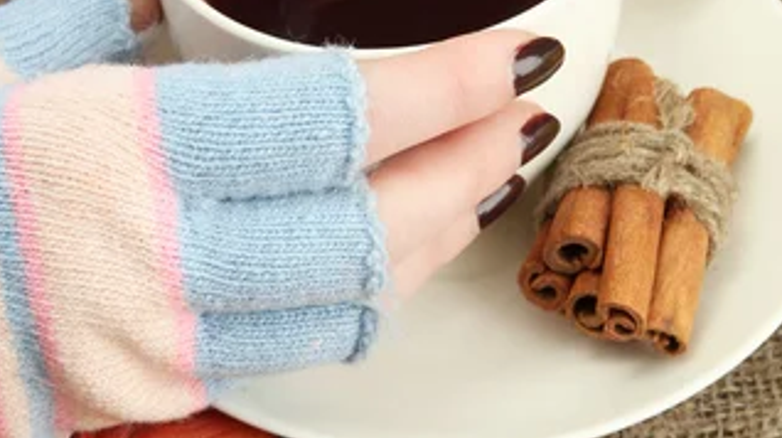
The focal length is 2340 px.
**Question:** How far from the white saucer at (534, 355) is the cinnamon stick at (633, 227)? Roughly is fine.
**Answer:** 0.03 m

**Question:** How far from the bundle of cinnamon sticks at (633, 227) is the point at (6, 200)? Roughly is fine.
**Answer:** 0.12 m

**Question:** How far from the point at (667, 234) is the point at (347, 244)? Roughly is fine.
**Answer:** 0.08 m

